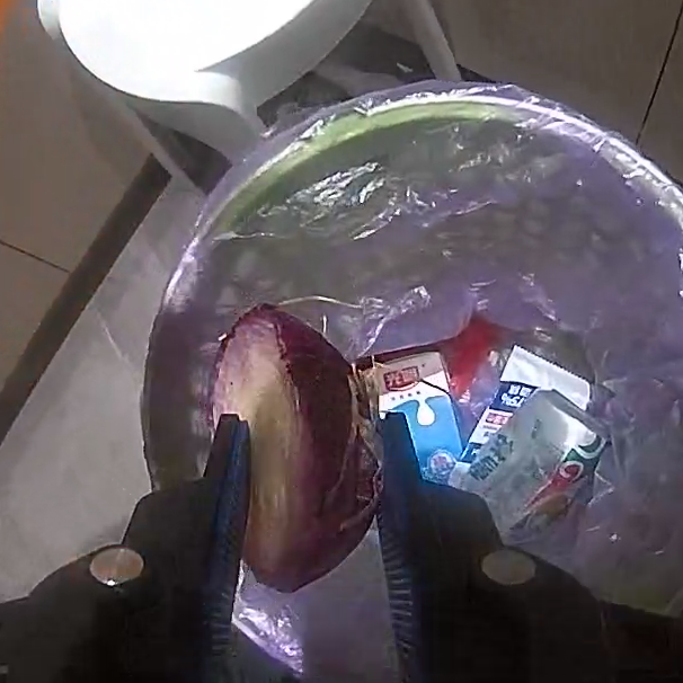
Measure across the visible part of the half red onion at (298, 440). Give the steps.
True size: about 4.6 cm
Edges: (267, 305), (328, 571)
Size in the image = sqrt((328 - 267)^2 + (571 - 305)^2) = 273 px
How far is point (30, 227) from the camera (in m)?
0.792
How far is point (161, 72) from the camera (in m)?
0.506
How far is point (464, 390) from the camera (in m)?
0.442
